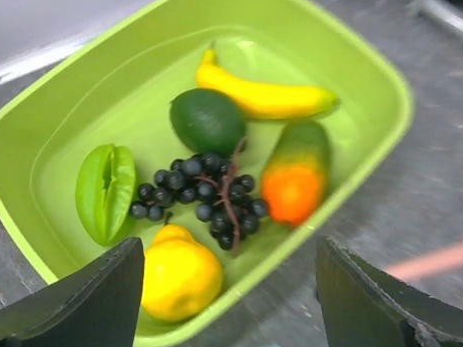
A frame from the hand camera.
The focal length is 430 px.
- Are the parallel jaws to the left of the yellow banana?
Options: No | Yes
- Yes
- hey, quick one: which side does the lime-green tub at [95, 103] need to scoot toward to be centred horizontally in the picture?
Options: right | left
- right
